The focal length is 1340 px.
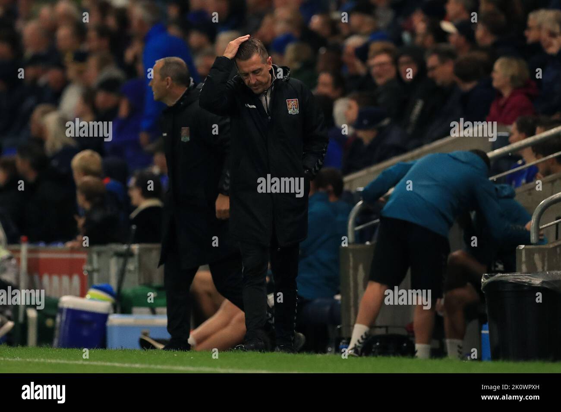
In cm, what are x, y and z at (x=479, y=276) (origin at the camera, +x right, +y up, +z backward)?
(168, -60, -1134)

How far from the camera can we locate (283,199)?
9414 millimetres

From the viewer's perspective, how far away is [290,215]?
9.45 metres

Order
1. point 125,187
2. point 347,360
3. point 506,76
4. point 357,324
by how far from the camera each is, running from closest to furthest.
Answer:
point 347,360, point 357,324, point 506,76, point 125,187

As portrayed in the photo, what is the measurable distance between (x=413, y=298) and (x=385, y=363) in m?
2.27

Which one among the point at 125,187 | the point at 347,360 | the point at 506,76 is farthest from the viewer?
the point at 125,187

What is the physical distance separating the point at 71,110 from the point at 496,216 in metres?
12.4

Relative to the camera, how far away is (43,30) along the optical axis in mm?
24891

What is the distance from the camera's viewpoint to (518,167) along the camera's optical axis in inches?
474

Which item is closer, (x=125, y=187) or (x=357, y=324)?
(x=357, y=324)

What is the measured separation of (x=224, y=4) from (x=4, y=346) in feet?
38.4

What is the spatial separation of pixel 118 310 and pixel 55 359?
14.7ft

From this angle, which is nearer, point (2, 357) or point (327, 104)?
point (2, 357)

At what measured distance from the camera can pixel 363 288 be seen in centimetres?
1242

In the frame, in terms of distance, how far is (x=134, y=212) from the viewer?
1461 centimetres

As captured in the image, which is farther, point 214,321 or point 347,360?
point 214,321

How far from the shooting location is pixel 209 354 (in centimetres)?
959

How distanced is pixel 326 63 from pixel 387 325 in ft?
18.6

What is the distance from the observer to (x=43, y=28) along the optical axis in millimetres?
25031

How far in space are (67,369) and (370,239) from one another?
227 inches

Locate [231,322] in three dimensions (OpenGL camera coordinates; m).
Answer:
(-0.44, -1.04, -11.97)

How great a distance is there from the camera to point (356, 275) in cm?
1248

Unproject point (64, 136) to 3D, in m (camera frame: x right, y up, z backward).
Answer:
(-3.04, 0.98, -18.83)
